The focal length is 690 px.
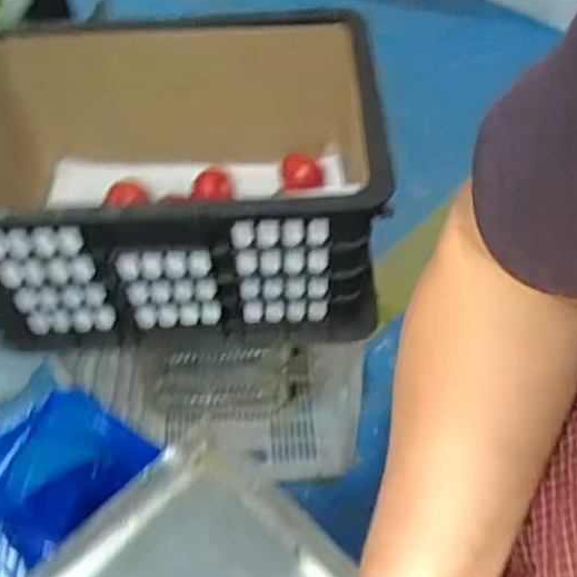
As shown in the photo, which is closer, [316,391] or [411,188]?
[316,391]

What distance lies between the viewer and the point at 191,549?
1.798 feet

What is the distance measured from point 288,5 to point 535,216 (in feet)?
7.305

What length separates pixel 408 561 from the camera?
33.4 centimetres

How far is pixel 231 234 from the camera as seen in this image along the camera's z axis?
70.3 centimetres

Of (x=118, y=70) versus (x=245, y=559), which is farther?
(x=118, y=70)

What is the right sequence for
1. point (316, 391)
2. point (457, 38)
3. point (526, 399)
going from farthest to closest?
point (457, 38) → point (316, 391) → point (526, 399)

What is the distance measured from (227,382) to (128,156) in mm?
533

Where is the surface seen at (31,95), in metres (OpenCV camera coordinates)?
(-0.336, -0.253, 0.888)

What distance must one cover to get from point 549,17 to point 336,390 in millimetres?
1362

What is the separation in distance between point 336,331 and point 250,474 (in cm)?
32.2

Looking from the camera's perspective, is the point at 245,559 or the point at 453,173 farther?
the point at 453,173

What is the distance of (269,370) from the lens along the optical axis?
1.380 meters

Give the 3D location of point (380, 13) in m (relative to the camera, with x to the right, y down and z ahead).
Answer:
(0.301, -0.894, 2.200)

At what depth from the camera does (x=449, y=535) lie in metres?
0.335

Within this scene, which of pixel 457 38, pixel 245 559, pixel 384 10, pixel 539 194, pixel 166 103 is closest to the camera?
pixel 539 194

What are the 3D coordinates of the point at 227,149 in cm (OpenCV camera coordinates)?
(-9.2, -21.0, 103.2)

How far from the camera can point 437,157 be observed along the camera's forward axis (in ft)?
5.920

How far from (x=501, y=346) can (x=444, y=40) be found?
181.5cm

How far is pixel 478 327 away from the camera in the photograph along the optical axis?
33.7 cm

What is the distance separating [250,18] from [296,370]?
810mm

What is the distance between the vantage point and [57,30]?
80.0 cm

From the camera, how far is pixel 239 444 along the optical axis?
1.368 meters
